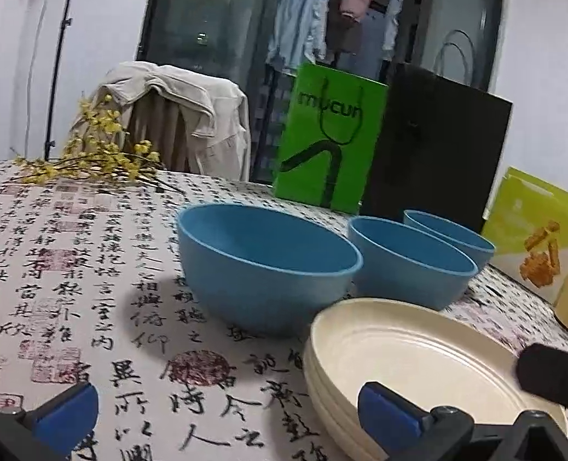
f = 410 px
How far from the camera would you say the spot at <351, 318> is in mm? The spot at <351, 318> sits about 320 mm away.
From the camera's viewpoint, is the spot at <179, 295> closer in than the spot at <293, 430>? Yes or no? No
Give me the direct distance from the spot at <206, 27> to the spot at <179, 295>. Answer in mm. Around 2132 mm, point to point.
